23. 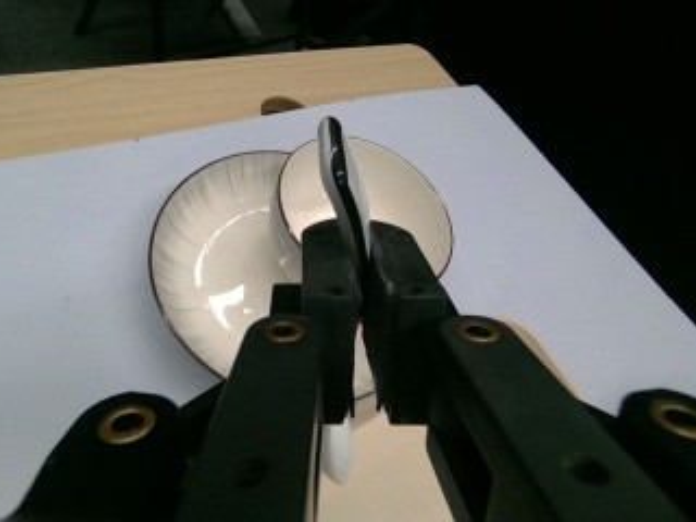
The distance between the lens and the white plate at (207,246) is 30.4 cm.
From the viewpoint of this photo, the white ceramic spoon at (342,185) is 9.9 cm away.
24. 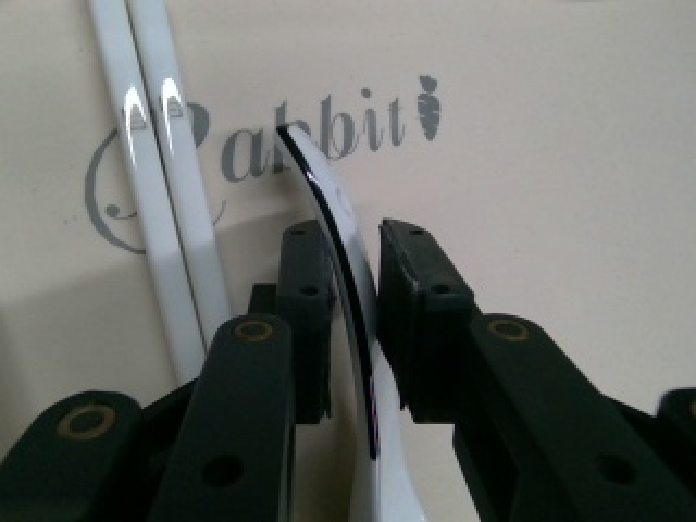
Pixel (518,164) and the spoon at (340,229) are 8.6 cm apart.
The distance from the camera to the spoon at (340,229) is 9.4 cm.
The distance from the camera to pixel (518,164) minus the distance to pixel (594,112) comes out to -2.5 cm.
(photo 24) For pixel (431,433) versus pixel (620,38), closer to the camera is pixel (431,433).
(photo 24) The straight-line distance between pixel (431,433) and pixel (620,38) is 17.5 cm.
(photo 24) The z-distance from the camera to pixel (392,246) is 9.2 cm.
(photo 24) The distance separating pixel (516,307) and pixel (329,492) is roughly 7.9 cm.
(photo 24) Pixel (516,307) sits 14.5 cm from the camera.
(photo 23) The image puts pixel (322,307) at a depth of 8.4 cm.
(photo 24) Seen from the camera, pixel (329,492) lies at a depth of 10.1 cm.
